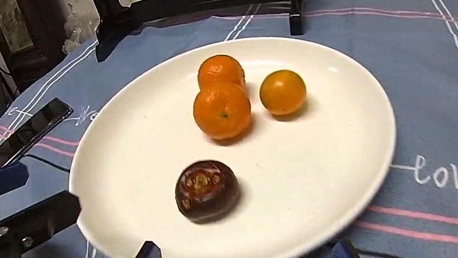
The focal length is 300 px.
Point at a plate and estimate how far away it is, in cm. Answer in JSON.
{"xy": [309, 171], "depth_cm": 20.9}
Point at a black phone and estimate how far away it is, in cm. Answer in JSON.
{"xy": [56, 111], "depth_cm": 35.3}
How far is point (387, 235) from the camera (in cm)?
16.6
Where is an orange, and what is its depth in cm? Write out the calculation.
Position in the image: (221, 106)
Opposite edges: (193, 110), (250, 110)
Size in the image = 250 - 193 = 57 px
Real size ≈ 4.4 cm
Distance from the camera = focal length × real size / size in the image = 300 × 4.4 / 57 = 23.2 cm
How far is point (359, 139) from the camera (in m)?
0.205
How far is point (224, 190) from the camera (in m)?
0.185
